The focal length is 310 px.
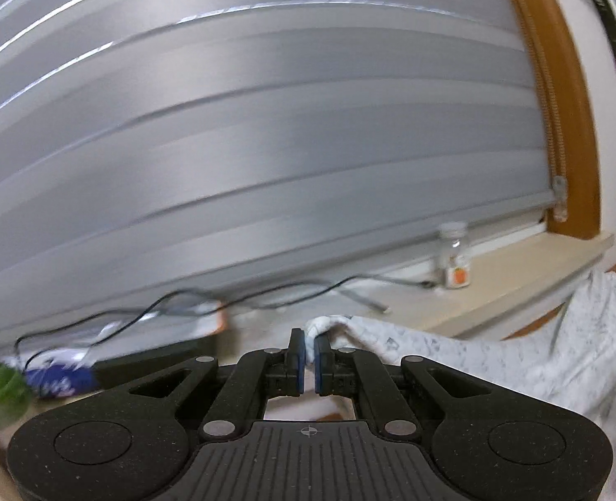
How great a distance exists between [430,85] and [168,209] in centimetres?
38.4

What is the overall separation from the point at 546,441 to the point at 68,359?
1.459ft

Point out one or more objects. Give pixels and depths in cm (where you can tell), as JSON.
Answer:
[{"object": "small clear jar", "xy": [454, 256]}, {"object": "pale windowsill", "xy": [510, 277], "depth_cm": 38.2}]

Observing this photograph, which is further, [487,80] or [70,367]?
[487,80]

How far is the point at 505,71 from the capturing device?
15.68 inches

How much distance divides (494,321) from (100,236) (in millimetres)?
554

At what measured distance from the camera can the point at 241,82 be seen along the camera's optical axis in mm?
323

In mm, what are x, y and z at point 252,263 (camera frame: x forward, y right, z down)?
(370, -65, 15)

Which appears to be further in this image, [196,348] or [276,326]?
[276,326]

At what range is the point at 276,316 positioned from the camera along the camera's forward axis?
37.8 cm

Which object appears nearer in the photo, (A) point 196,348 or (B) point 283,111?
(A) point 196,348

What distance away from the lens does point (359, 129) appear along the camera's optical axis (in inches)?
14.47

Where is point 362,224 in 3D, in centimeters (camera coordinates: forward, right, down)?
(39.2, 6.9, -3.3)

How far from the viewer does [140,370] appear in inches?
10.20

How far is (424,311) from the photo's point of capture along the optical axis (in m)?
0.353

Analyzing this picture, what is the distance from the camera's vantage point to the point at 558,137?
0.424 metres

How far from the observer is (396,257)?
41.8 centimetres

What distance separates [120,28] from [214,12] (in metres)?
0.124
